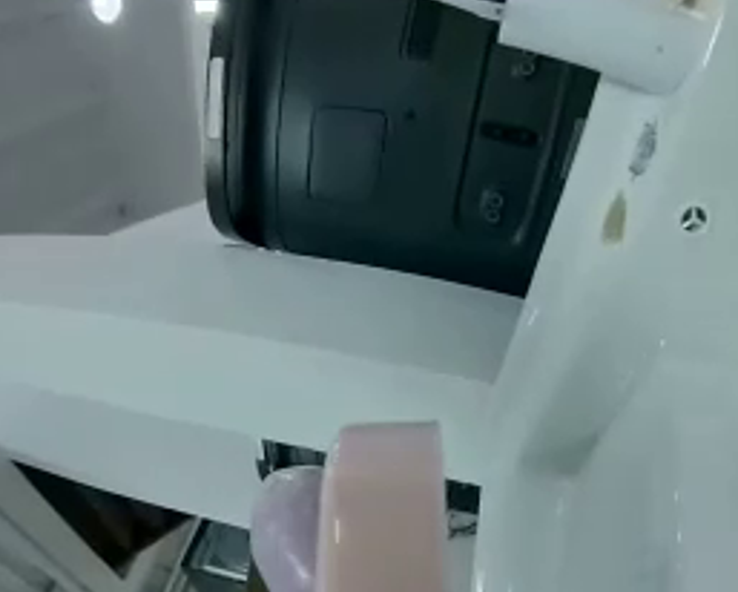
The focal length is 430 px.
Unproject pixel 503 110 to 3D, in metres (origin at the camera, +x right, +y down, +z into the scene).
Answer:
(0.200, -0.297, 0.685)

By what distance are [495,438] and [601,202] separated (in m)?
0.295

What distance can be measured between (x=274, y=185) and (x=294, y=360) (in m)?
0.379

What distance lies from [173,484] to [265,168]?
1.256 m

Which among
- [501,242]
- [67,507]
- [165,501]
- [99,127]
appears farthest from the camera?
[99,127]

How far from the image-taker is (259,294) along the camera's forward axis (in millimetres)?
672

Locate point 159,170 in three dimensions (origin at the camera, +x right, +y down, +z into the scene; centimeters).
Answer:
(-215.9, -140.2, 460.4)

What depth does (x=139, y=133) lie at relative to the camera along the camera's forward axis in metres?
4.464

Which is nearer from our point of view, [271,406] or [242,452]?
[271,406]

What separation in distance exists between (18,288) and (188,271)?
1.079 feet

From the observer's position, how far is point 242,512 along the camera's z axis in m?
1.413

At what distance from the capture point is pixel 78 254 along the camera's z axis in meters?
0.801

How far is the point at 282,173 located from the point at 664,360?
0.692 meters

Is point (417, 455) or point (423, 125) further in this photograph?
point (423, 125)

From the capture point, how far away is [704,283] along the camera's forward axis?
9.89 inches

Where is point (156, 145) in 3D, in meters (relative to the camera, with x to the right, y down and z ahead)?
(-2.165, -1.664, 4.550)

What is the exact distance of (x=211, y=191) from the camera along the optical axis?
30.78 inches

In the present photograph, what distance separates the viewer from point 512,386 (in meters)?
0.472

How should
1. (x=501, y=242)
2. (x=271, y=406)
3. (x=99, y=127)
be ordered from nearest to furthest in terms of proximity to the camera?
(x=271, y=406), (x=501, y=242), (x=99, y=127)

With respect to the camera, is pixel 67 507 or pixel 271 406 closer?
pixel 271 406

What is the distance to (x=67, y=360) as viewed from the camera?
0.711 metres

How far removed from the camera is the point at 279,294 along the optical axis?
675 mm

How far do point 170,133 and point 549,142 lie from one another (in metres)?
4.725
